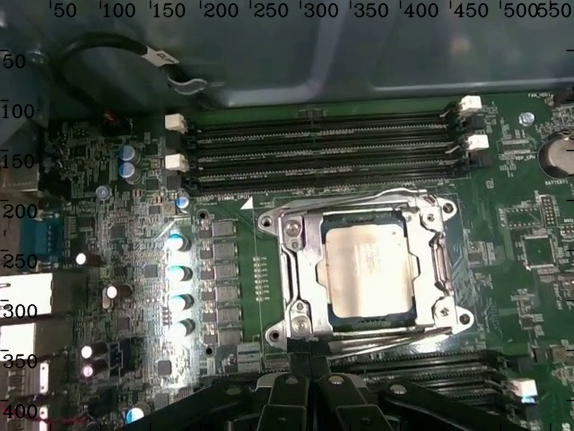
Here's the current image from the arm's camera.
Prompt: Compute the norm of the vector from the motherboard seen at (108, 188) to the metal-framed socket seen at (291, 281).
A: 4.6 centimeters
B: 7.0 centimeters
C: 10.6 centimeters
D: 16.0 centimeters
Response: C: 10.6 centimeters

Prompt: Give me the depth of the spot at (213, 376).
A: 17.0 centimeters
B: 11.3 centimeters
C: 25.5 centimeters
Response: A: 17.0 centimeters

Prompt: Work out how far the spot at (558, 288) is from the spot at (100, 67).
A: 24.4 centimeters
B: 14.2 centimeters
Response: A: 24.4 centimeters

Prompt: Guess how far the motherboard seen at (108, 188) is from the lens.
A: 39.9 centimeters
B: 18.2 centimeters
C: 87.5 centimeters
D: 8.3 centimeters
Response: B: 18.2 centimeters

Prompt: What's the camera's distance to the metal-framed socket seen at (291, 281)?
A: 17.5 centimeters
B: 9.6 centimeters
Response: A: 17.5 centimeters

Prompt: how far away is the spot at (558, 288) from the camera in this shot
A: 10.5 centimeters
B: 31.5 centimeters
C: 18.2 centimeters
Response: C: 18.2 centimeters

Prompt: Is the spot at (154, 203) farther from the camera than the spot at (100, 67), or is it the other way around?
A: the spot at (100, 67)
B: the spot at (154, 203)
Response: B: the spot at (154, 203)

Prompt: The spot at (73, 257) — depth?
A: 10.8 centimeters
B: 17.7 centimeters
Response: B: 17.7 centimeters

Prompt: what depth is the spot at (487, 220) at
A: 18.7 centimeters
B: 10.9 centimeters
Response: A: 18.7 centimeters

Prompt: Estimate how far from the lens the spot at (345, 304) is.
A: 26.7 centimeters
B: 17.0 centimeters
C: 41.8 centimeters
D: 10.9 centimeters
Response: B: 17.0 centimeters

